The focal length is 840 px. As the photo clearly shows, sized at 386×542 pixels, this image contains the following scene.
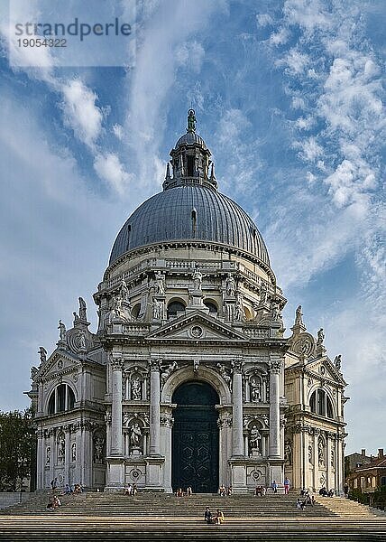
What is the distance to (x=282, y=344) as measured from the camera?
5438 cm

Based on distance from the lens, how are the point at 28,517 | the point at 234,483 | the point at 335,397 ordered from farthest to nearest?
1. the point at 335,397
2. the point at 234,483
3. the point at 28,517

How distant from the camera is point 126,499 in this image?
156ft

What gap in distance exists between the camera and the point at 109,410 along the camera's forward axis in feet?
175

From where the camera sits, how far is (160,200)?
69.9m

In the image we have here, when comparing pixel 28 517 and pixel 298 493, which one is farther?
pixel 298 493

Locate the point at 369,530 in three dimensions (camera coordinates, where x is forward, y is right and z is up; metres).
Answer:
(38.06, 7.98, -11.74)

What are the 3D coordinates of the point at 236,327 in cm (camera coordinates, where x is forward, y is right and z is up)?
(5516, 287, -370)

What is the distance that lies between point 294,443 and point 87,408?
15.2 metres

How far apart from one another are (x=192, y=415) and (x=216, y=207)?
20887 millimetres

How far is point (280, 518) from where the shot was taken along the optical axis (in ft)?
141

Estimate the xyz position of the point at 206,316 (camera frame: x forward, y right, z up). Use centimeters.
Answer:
(5431, 84, -294)

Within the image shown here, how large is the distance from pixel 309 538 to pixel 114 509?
1297cm

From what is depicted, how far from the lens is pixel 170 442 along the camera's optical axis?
5319 cm

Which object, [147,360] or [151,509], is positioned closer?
[151,509]

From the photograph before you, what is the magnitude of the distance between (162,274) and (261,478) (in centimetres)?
1766

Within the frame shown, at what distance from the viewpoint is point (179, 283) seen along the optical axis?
63.2 meters

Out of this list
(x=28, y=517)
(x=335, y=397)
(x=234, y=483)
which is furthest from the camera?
(x=335, y=397)

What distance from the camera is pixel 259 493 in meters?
50.3

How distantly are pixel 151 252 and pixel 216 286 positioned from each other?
6.22 m

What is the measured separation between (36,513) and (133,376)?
37.6ft

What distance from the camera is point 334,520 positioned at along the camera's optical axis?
41781mm

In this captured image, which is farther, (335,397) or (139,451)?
(335,397)
